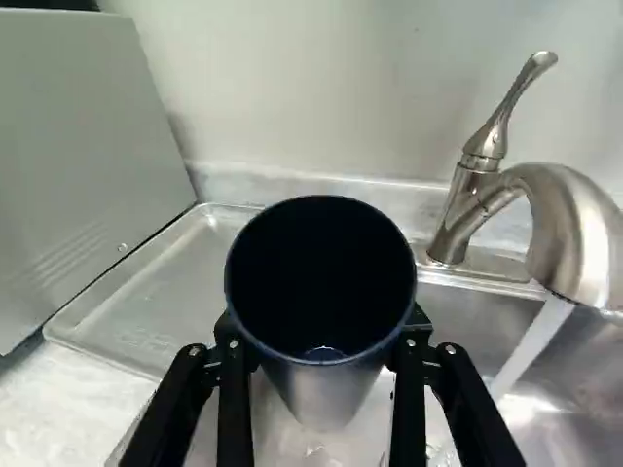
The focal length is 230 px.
the point at (464, 78) or the point at (224, 56) nearer to camera
point at (464, 78)
Say the depth of the point at (505, 419). Report lengths in inches. Just the number.
13.5
distance camera the point at (74, 258)
Report lengths in inches. Just the number.
10.5
Which object lies further away from the lens, the point at (113, 443) or the point at (502, 21)?
point at (502, 21)
what depth is the point at (277, 161) at
Report lengths in inches. Just the number.
17.0
Give me the direct distance from the point at (74, 258) to the point at (113, 443). Report lengths in inches. Just the number.
8.2
